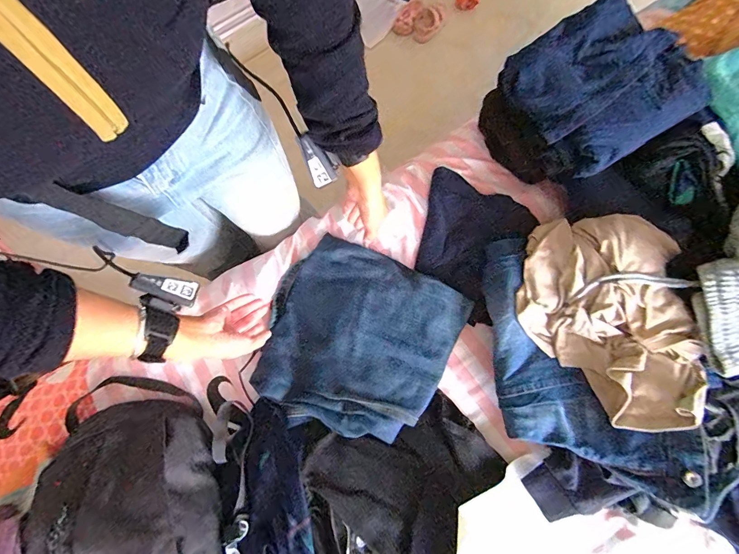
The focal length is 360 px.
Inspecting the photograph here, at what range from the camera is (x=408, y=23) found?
51.54 inches

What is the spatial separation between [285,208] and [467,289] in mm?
359

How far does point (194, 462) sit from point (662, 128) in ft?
2.674

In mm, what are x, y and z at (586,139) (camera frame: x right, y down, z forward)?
(306, -194, 511)

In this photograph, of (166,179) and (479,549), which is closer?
(166,179)

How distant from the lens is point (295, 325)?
611mm

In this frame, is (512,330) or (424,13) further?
(424,13)

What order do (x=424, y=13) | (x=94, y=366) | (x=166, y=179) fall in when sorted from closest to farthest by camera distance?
(x=166, y=179)
(x=94, y=366)
(x=424, y=13)

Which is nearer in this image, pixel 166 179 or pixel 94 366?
pixel 166 179

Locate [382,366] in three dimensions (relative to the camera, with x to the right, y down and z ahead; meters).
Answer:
(0.021, 0.142, 0.577)

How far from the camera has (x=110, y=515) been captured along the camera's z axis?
1.505 feet

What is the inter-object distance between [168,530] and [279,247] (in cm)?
43.8

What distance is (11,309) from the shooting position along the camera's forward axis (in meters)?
0.292

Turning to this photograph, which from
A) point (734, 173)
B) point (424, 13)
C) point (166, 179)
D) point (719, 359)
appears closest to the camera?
point (166, 179)

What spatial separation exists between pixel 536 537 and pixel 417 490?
222mm

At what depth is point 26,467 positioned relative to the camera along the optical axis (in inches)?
22.68

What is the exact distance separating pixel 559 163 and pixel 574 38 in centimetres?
17.5

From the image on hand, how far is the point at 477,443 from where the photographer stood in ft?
1.872

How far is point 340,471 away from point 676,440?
46.6 cm

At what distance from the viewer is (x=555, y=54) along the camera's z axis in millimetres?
527

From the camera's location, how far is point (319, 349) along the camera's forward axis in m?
0.587

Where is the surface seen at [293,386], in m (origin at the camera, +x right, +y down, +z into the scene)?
(-0.121, 0.172, 0.573)

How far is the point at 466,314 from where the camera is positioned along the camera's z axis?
24.00 inches
